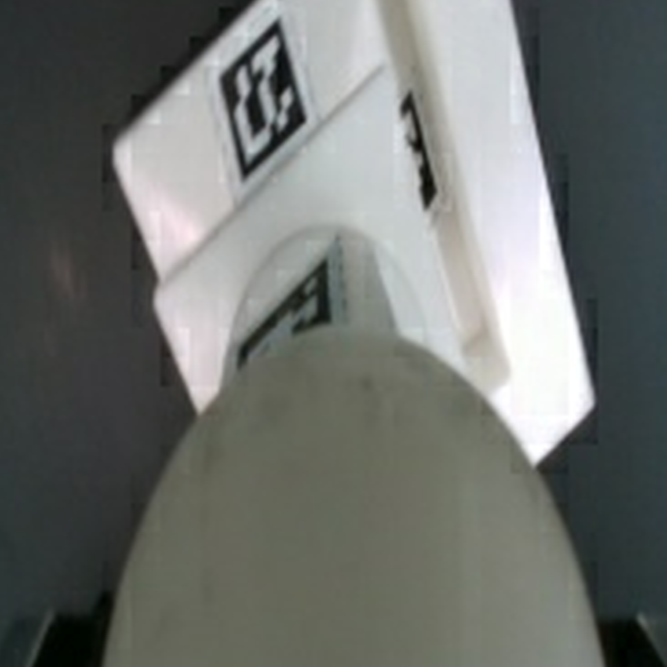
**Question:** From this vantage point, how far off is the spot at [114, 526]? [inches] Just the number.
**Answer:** 8.0

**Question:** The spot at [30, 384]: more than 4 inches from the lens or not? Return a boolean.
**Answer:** true

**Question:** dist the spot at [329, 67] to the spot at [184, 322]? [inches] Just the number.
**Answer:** 2.5

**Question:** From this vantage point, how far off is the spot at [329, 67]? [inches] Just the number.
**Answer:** 6.4

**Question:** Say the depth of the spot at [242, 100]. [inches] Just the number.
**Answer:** 6.6

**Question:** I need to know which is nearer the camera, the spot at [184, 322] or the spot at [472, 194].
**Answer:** spot at [184, 322]

